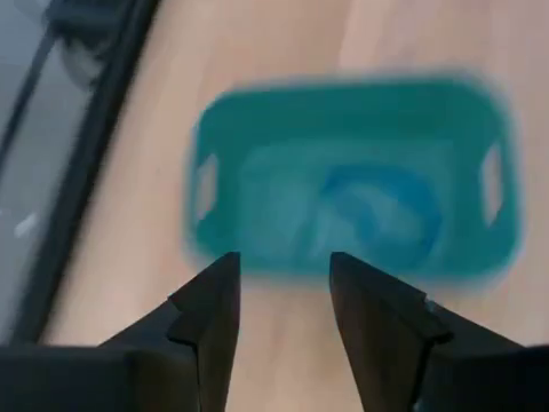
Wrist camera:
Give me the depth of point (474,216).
7.9 inches

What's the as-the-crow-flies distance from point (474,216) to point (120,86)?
10.1 inches

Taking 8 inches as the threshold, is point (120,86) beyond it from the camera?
Yep

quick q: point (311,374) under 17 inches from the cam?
Yep

